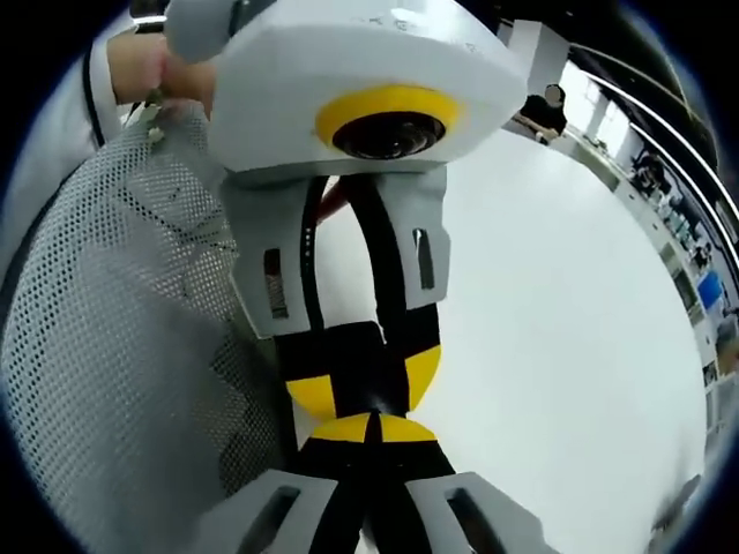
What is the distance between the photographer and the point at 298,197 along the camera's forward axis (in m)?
0.084

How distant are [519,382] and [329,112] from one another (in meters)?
0.204

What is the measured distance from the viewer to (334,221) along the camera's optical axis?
0.235 meters

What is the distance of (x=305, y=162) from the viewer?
63 millimetres

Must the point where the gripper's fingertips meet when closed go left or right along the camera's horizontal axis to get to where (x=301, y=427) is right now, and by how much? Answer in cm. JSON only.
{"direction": "left", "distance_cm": 5.5}

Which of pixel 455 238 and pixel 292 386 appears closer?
pixel 292 386

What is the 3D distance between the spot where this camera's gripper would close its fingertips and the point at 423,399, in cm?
3.6

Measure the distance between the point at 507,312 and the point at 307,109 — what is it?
8.44 inches

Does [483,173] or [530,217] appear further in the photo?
[483,173]

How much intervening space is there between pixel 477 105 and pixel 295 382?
128mm

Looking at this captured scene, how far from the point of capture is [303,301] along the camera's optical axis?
0.335ft

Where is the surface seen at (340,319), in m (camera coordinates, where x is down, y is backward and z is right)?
(0.018, -0.178, -0.023)

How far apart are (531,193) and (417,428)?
0.432 meters

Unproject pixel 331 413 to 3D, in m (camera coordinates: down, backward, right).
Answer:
(0.067, -0.124, -0.022)

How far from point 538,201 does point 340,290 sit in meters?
0.372

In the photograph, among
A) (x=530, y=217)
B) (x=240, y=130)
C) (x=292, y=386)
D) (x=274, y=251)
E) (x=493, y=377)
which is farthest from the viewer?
(x=530, y=217)

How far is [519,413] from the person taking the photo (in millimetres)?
145

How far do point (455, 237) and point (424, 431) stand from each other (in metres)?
0.203

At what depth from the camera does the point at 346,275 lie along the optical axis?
0.200 meters

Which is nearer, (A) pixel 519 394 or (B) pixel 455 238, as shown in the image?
(A) pixel 519 394

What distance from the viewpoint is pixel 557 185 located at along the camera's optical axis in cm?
39.5

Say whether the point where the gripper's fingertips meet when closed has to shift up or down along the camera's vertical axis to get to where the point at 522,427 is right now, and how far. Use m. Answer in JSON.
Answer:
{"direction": "down", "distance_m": 0.046}

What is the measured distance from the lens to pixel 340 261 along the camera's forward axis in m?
0.207

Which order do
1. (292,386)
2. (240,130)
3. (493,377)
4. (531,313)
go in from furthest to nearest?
(531,313) > (493,377) > (292,386) > (240,130)

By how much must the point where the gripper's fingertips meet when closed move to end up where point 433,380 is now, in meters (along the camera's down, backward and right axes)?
(0.005, -0.030, 0.032)

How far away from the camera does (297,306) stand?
102 mm

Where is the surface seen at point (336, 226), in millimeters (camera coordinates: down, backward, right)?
(-66, -231, -33)
